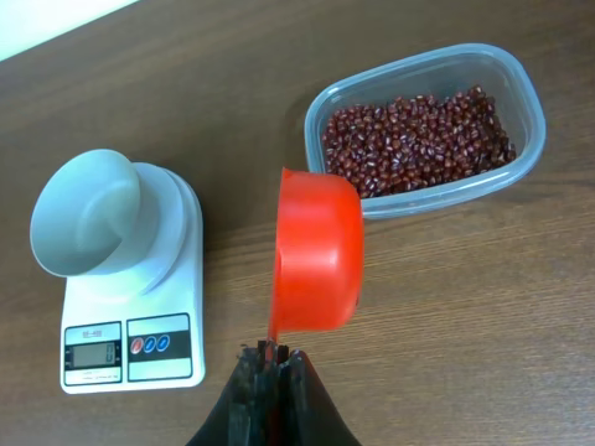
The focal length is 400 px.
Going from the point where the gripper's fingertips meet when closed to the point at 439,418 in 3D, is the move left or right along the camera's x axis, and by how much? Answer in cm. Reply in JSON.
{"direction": "right", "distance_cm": 10.7}

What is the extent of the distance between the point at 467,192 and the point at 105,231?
0.326 metres

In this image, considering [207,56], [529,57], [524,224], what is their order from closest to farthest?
1. [524,224]
2. [529,57]
3. [207,56]

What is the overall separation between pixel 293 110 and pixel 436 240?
0.652 feet

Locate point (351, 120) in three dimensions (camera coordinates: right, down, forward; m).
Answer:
(0.044, -0.084, 0.333)

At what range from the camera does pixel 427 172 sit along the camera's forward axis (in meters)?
0.307

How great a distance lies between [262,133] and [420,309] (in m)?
0.235

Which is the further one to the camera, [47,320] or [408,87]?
[47,320]

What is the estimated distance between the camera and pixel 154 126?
0.474 meters

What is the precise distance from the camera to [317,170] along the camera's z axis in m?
0.308

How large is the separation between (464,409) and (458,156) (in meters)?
0.185

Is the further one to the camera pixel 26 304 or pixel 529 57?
pixel 26 304

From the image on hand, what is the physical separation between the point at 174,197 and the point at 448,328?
265mm

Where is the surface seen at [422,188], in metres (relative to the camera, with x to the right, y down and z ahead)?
(0.092, -0.025, 0.303)

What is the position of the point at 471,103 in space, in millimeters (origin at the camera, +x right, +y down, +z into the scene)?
(140, -96, 329)

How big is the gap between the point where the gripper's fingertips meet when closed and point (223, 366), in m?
0.281

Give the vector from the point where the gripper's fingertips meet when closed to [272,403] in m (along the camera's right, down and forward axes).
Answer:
(-0.001, -0.001, -0.019)

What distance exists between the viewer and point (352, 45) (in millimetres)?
428

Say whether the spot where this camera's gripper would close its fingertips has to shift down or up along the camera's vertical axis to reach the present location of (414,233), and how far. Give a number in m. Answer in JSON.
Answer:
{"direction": "up", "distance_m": 0.026}

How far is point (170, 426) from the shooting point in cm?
34.9

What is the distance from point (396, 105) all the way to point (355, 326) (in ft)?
0.605

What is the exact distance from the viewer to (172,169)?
0.444 meters

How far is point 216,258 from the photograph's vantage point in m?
0.391

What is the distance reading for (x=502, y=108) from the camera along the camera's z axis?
1.018ft

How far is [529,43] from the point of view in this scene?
1.215ft

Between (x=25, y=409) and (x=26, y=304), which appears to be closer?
(x=25, y=409)

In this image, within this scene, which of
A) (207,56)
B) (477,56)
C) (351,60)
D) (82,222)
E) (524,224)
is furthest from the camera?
(207,56)
